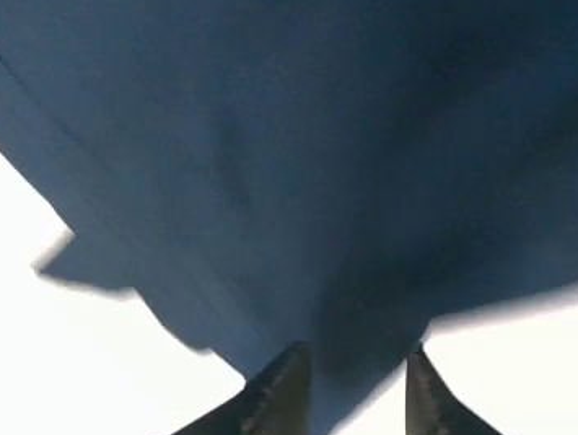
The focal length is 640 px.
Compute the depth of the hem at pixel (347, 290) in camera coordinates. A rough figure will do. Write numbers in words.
one hundred sixty-two millimetres
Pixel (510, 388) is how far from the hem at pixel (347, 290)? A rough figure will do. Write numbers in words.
fifty-seven millimetres
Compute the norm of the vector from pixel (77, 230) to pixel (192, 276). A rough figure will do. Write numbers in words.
thirty-one millimetres
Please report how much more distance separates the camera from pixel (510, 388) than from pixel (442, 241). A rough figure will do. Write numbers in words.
twenty-six millimetres
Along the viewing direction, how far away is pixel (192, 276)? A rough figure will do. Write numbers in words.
one hundred seventy-two millimetres
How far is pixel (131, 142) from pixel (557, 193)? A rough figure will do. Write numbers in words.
ninety-five millimetres
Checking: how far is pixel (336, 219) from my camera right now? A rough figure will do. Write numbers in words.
one hundred fifty-one millimetres
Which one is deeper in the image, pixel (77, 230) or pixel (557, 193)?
pixel (77, 230)
